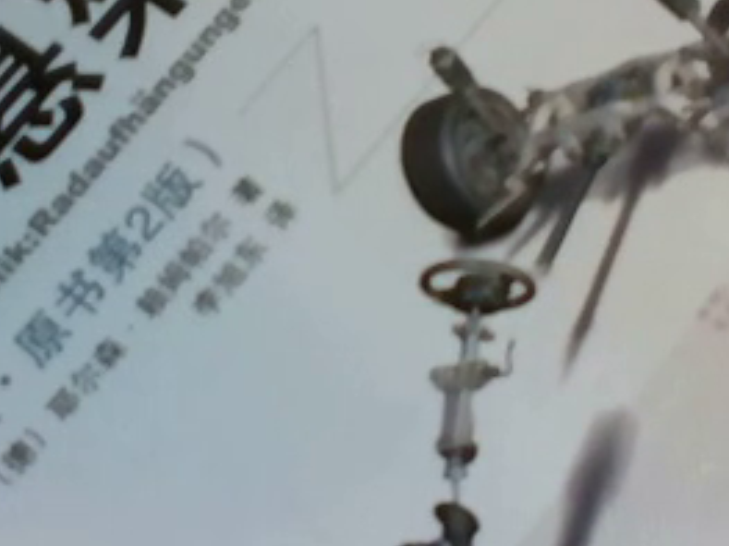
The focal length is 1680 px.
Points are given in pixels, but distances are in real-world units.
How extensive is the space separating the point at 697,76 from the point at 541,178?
26 millimetres

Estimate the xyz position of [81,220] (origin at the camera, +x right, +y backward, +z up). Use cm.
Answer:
(-4.0, -23.8, 0.8)

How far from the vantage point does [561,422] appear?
0.22m

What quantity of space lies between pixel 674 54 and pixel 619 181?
0.02 metres

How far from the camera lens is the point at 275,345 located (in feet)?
0.74

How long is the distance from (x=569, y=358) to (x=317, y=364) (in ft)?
0.11

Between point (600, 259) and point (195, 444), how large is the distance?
60mm

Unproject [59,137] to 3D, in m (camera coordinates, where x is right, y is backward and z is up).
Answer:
(-0.044, -0.244, 0.020)

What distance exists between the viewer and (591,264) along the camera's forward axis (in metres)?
0.23

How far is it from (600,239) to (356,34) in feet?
0.16

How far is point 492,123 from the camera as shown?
23.7 centimetres

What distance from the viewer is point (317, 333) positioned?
0.743 feet

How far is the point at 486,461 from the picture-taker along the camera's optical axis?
0.709 feet

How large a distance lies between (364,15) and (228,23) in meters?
0.02

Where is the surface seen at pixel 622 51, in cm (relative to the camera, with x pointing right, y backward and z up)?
(3.6, -23.9, 3.1)

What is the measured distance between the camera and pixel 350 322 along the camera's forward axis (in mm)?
226

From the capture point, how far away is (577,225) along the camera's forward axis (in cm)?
22.9

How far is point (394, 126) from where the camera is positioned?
0.24m
